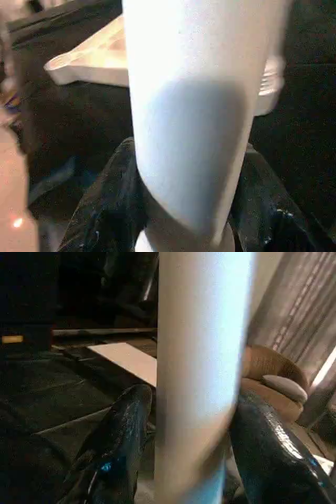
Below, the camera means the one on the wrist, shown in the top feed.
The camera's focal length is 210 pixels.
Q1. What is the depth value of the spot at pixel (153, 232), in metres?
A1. 0.086 metres.

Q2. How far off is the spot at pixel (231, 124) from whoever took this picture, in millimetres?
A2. 62 millimetres.

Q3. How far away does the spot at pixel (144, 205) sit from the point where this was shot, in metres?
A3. 0.082 metres.

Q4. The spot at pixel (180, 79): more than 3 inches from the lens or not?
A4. No.

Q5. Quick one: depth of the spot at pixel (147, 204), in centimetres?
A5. 8.1 centimetres.

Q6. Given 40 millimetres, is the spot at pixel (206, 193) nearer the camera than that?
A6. No.

